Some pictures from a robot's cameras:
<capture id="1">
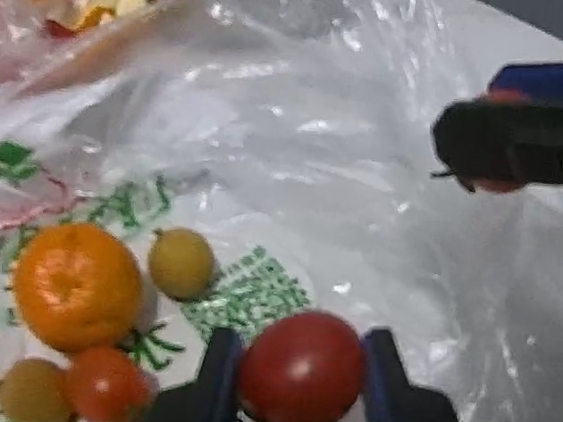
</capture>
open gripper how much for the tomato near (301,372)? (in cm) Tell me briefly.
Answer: Approximately 2.8 centimetres.
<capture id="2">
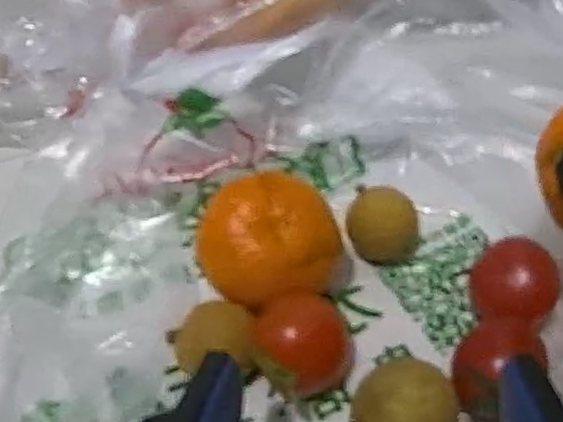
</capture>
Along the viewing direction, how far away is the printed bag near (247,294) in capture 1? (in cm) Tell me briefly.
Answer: Estimated at 19.9 centimetres.
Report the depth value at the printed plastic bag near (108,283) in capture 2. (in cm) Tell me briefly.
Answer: That's 19.4 centimetres.
